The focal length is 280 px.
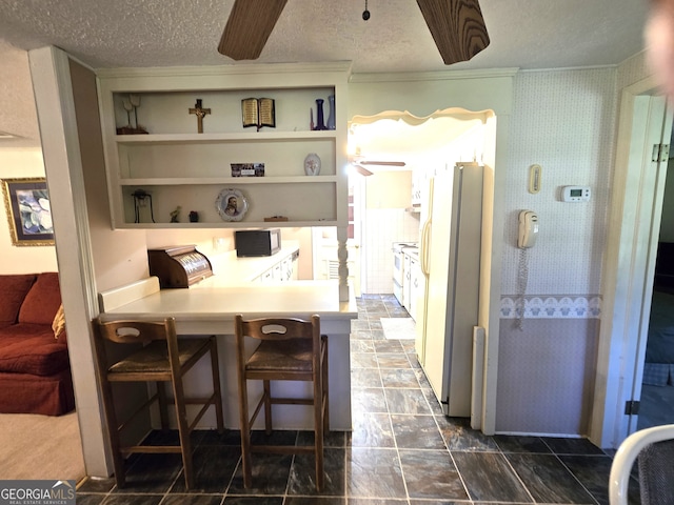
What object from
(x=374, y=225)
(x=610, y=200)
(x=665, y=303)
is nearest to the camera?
(x=610, y=200)

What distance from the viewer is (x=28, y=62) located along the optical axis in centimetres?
132

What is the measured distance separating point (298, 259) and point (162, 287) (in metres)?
3.11

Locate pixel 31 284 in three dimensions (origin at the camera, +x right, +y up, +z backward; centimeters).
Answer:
(-285, -30, -262)

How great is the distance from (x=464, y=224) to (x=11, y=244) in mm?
4175

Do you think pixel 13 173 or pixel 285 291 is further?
pixel 13 173

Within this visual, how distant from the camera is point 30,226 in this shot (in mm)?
2781

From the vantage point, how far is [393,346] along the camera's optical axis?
9.95ft

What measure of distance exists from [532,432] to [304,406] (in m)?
1.47

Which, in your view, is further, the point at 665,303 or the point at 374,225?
the point at 374,225

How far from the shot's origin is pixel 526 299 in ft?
5.65

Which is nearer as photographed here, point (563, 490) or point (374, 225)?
point (563, 490)

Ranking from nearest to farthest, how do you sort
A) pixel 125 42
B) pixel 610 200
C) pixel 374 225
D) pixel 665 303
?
pixel 125 42
pixel 610 200
pixel 665 303
pixel 374 225

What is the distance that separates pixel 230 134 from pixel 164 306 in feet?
3.45

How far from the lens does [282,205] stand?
174cm

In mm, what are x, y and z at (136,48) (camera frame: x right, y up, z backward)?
(-953, 968, -1337)

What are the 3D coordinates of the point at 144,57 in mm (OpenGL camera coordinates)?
(-964, 979, -1411)

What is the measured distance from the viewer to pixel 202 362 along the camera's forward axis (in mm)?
1812

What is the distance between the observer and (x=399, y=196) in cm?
486

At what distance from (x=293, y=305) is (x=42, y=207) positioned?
299 cm

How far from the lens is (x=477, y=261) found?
5.93 ft

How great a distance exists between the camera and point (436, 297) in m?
2.11

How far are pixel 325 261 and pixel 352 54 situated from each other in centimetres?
411
